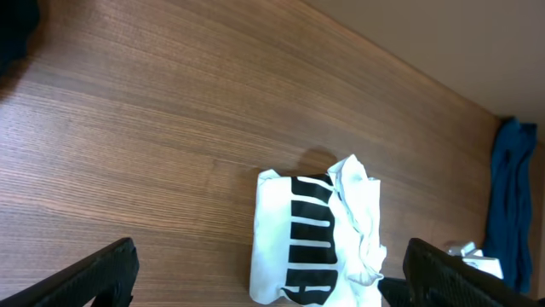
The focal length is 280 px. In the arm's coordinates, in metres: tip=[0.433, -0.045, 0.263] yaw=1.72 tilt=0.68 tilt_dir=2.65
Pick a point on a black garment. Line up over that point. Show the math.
Black garment: pixel (21, 24)
Where the gripper would land: (174, 195)
Gap right in the picture ≈ -0.153 m
Gap up in the picture ≈ 0.174 m
Picture right, in the arm's axes = (cos(yaw), sin(yaw)) = (cos(1.72), sin(1.72)) = (-0.149, 0.989)
Picture up, in the arm's axes = (-sin(yaw), cos(yaw)) = (-0.989, -0.149)
Move = gap right × picture right + gap up × picture up = -0.153 × (-0.149, 0.989) + 0.174 × (-0.989, -0.149) = (-0.149, -0.177) m
Goal = tip + move = (0.433, -0.045) + (-0.149, -0.177) = (0.284, -0.222) m
Distance to move = √((-0.149)² + (-0.177)²) = 0.231 m
Lined up already (within 0.02 m)? 0.231 ≥ 0.02, so no
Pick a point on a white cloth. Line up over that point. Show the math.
White cloth: pixel (318, 252)
Where the gripper would land: (174, 195)
Gap right in the picture ≈ 0.181 m
Gap up in the picture ≈ -0.077 m
Picture right, in the arm's axes = (cos(yaw), sin(yaw)) = (cos(1.72), sin(1.72)) = (-0.149, 0.989)
Picture up, in the arm's axes = (-sin(yaw), cos(yaw)) = (-0.989, -0.149)
Move = gap right × picture right + gap up × picture up = 0.181 × (-0.149, 0.989) + (-0.077) × (-0.989, -0.149) = (0.049, 0.190) m
Goal = tip + move = (0.433, -0.045) + (0.049, 0.190) = (0.482, 0.145) m
Distance to move = √(0.049² + 0.190²) = 0.196 m
Lined up already (within 0.02 m)? 0.196 ≥ 0.02, so no
